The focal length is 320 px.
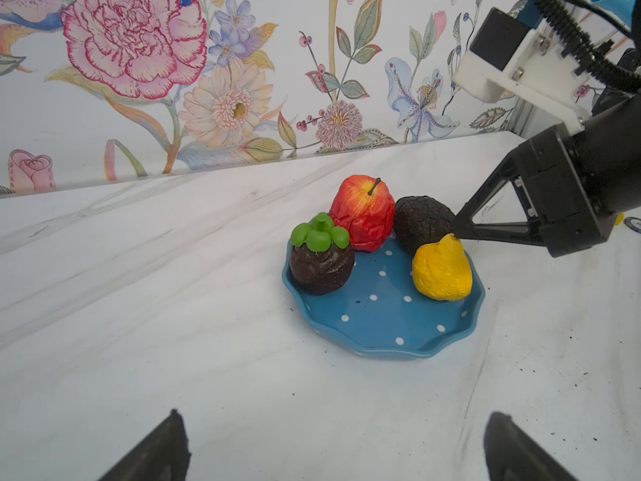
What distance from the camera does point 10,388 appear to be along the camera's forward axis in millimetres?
236

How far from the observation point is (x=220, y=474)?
0.655 ft

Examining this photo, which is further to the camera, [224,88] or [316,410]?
[224,88]

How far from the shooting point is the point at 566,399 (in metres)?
0.244

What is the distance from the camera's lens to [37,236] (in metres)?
0.356

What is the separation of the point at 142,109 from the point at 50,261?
221mm

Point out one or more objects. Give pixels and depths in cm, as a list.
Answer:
- bowl (383, 319): 28.1 cm

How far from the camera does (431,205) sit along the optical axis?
1.054ft

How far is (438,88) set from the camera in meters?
0.618

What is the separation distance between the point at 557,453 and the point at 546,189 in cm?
17.5

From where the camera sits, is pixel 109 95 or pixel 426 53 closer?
pixel 109 95

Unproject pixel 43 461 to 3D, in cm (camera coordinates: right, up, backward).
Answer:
(-16.9, -12.7, -20.3)

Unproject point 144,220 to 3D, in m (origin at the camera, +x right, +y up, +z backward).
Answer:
(-0.203, 0.021, -0.386)

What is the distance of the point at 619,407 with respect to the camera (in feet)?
0.790

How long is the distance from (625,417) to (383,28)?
21.43 inches

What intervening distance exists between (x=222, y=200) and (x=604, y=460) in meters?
0.437

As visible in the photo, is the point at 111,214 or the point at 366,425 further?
the point at 111,214

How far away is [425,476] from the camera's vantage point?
0.202 meters
